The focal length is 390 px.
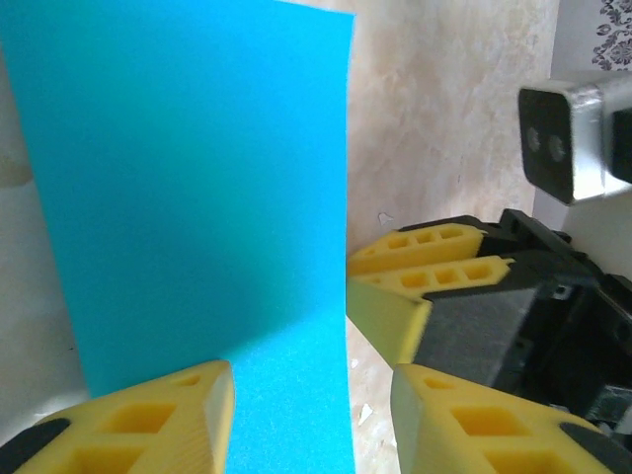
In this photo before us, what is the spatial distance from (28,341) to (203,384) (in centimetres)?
4.2

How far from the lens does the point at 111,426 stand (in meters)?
0.070

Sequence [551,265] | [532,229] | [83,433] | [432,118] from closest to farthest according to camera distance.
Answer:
[83,433] < [551,265] < [532,229] < [432,118]

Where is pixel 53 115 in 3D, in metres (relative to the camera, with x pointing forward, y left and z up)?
(0.080, 0.053, 0.026)

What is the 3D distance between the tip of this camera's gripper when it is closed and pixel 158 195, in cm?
6.0

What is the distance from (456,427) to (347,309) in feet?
0.326

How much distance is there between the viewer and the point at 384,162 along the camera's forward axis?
197 mm

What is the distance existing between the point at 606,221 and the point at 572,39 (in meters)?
0.526

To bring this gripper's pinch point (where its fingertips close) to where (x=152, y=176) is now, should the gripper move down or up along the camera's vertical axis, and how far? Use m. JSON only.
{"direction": "up", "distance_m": 0.050}

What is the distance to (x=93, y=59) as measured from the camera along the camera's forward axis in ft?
0.272

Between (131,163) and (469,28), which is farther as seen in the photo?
(469,28)

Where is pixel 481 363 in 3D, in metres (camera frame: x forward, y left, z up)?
(0.141, -0.063, -0.045)

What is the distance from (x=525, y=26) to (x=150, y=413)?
0.448 m

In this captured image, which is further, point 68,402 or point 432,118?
point 432,118

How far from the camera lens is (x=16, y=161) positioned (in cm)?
7.9

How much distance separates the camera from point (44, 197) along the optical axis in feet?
0.271

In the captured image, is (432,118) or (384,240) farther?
(432,118)

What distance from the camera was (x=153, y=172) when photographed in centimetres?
9.6

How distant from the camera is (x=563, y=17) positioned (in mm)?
530

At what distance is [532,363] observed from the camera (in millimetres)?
148

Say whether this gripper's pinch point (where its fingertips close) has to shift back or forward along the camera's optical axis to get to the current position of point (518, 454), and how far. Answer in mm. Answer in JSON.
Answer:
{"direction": "back", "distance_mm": 35}

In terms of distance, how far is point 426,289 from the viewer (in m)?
0.140

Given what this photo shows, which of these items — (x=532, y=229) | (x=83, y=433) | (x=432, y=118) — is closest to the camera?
(x=83, y=433)

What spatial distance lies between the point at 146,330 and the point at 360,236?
11.6 cm

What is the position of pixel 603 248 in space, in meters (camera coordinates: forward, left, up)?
(0.152, -0.116, -0.003)

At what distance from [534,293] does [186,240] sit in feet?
0.373

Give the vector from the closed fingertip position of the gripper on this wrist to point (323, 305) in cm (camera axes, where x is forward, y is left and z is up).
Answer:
(5.9, -0.5, 0.9)
